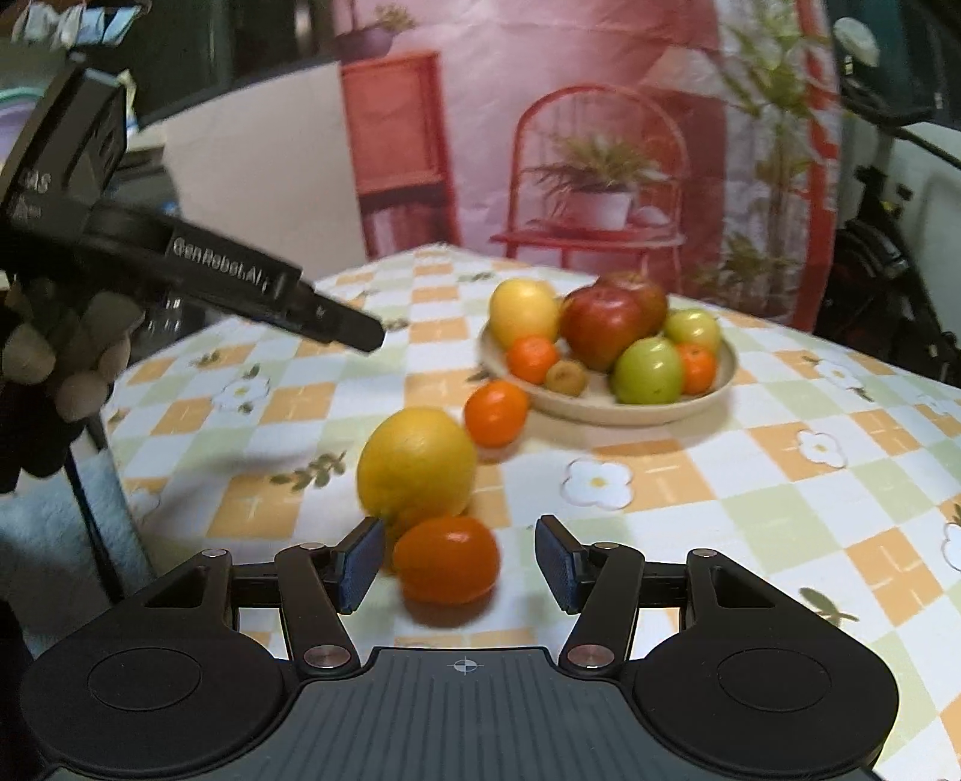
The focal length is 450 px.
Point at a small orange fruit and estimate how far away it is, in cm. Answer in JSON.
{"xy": [446, 559], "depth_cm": 14.1}
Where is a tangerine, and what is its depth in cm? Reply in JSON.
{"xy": [497, 414], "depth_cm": 24.5}
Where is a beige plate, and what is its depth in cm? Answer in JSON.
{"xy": [631, 412], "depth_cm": 23.9}
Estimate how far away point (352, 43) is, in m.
0.658
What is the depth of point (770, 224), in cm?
84.8
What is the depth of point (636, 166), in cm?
81.2
